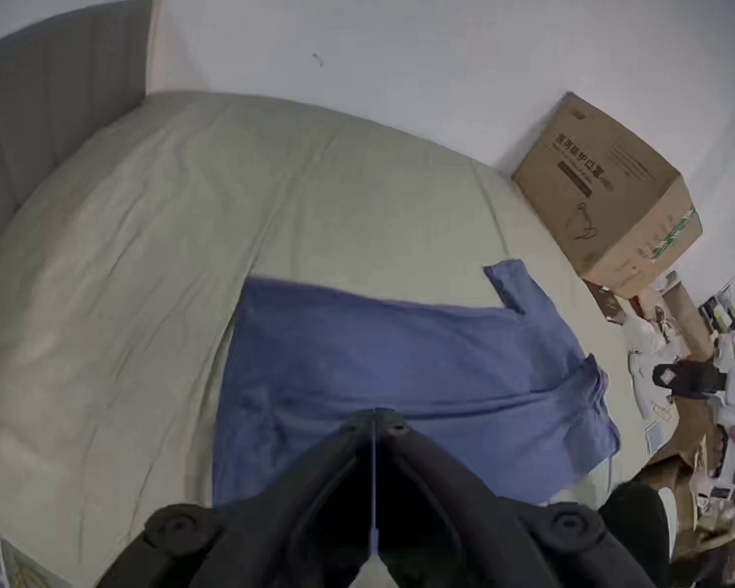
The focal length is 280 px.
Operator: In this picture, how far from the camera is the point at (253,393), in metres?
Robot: 0.258 metres.
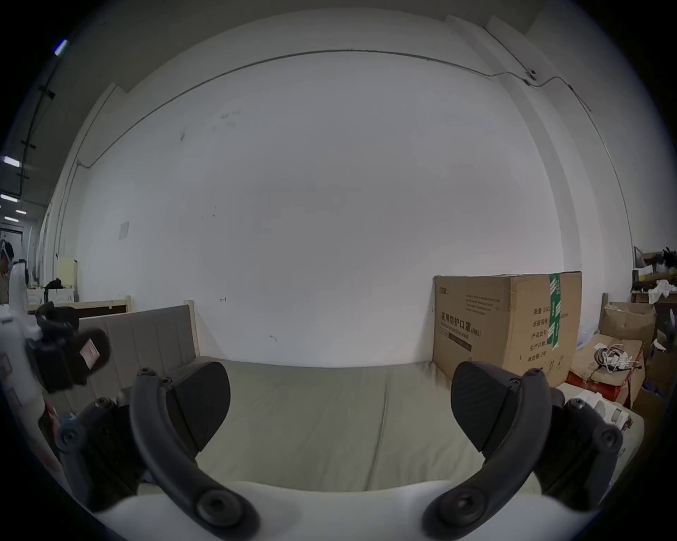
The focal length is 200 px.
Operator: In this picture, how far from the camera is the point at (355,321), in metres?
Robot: 1.064 metres.
